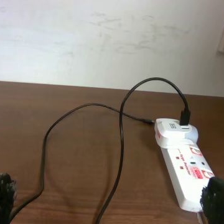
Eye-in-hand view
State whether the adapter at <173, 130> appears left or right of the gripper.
right
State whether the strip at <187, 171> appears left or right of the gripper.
right
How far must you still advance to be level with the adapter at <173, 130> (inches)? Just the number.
9.2
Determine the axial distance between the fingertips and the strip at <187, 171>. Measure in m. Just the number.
0.172
